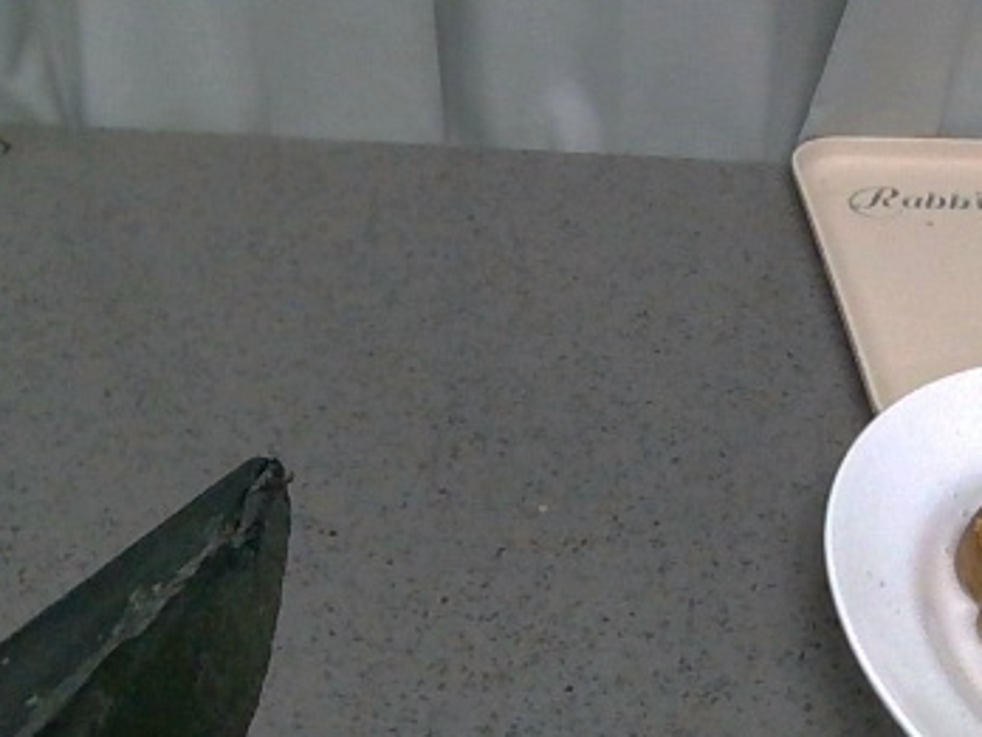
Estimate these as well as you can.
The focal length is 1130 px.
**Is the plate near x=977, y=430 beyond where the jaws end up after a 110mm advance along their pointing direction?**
yes

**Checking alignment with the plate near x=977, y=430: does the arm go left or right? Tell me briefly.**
Right, as far as I can tell.

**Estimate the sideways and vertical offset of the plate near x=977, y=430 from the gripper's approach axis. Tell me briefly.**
Go 116mm right and 189mm down.

